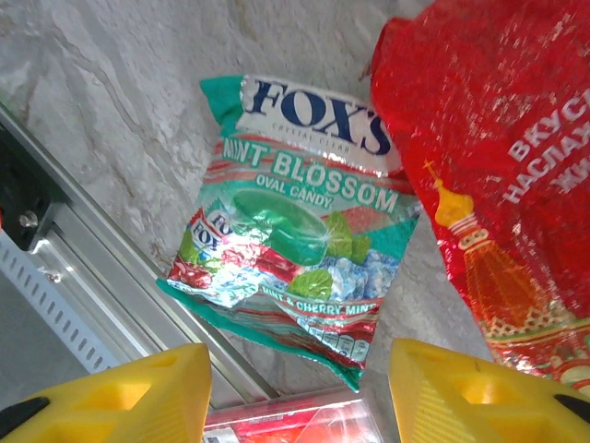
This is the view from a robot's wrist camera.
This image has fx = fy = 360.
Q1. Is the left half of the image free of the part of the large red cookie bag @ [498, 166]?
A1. Yes

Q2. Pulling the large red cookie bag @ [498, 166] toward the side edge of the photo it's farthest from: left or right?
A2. Left

